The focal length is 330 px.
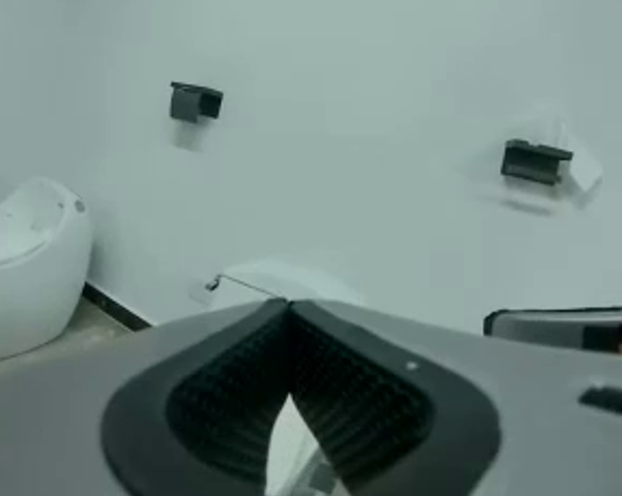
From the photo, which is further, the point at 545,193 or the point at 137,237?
the point at 137,237

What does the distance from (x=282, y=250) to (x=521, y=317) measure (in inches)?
38.15

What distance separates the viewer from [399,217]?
100.9cm

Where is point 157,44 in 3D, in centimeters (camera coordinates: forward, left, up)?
(110.4, 66.4, 83.2)

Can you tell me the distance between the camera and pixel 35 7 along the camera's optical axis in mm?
1011

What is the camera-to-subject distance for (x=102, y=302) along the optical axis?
145.7cm

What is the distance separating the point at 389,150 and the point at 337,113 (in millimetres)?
206

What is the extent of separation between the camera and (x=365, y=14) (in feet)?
2.86

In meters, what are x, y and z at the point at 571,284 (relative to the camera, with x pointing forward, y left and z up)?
(0.915, -0.798, -0.162)

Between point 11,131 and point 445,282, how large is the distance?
205.4cm

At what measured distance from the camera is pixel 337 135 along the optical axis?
1.00 metres

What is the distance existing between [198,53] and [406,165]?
898 millimetres

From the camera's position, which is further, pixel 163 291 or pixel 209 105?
pixel 163 291

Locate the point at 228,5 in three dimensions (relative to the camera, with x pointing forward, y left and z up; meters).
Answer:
(0.983, 0.315, 0.910)

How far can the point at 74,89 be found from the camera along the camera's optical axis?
129.2 centimetres

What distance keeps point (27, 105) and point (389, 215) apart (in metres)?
1.83

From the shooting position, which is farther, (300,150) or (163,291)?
(163,291)

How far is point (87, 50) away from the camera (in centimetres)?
122.0

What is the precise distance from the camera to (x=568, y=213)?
0.87 m

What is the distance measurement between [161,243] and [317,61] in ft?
3.11

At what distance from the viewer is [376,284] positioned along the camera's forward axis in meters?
1.08
